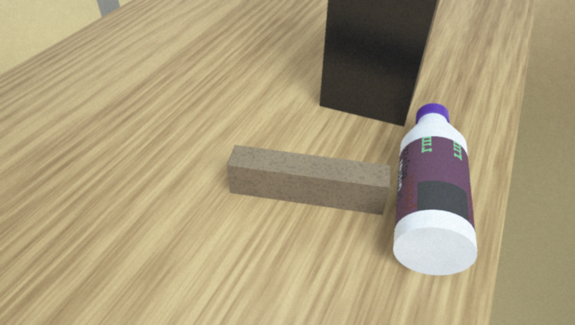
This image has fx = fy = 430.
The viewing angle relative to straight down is 46°.
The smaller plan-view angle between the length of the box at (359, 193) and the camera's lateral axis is 10°.
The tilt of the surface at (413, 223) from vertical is 47°.
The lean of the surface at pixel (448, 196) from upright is 83°.
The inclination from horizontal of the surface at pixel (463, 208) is 32°.
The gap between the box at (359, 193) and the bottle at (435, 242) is 7 mm.
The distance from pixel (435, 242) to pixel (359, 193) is 73 mm.
